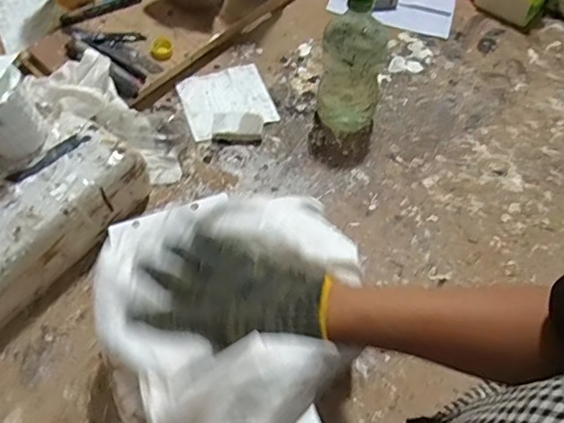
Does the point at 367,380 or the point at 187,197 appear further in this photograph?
the point at 187,197

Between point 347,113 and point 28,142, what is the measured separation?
404 mm

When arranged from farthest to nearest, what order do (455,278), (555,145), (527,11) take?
1. (527,11)
2. (555,145)
3. (455,278)

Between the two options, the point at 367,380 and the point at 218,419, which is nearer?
the point at 218,419

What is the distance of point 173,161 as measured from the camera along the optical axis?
0.705 meters

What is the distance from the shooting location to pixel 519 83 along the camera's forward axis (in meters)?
0.808

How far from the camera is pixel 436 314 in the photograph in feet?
1.359

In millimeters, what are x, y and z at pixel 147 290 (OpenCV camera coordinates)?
(-122, 72, 477)

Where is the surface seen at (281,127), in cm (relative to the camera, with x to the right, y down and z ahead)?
(-0.1, -12.1, 75.5)

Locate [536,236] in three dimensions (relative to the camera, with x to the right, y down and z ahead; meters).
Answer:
(0.323, 0.031, 0.662)

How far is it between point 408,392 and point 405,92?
450 mm

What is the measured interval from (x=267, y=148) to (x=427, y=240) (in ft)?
0.823

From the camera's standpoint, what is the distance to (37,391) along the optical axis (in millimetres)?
553

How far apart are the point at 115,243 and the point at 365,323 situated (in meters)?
0.261

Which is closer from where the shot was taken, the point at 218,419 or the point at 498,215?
the point at 218,419

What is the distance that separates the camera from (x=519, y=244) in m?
0.656

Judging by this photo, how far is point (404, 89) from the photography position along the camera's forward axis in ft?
2.637

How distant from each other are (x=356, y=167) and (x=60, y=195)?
0.378m

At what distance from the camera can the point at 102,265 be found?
0.495 m

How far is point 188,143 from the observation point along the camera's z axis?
28.85 inches

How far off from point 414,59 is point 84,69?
50.3 cm

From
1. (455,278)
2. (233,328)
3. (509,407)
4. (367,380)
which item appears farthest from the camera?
(455,278)

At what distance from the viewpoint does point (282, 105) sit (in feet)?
2.555
